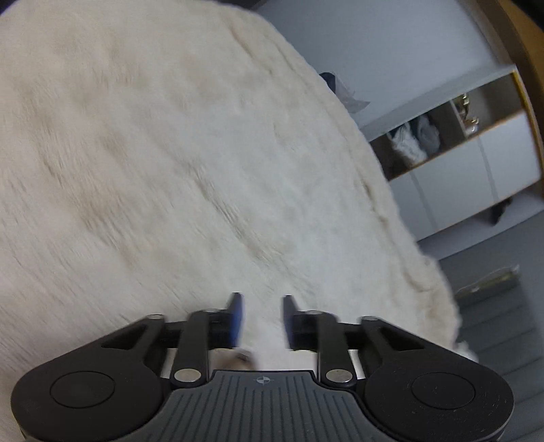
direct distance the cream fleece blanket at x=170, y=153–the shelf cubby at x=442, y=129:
202.7 centimetres
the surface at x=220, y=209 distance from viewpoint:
24.7 centimetres
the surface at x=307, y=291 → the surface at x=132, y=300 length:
21.7 centimetres
